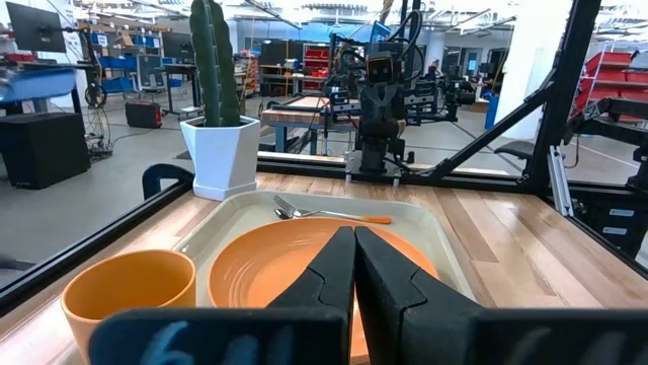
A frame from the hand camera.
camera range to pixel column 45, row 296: 0.35 meters.
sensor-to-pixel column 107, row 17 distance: 4.40 meters.
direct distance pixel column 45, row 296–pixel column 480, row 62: 5.02 meters.
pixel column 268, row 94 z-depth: 4.75 meters.
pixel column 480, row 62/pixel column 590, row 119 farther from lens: Pixel column 480, row 62.
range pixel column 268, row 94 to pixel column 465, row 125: 2.80 meters.
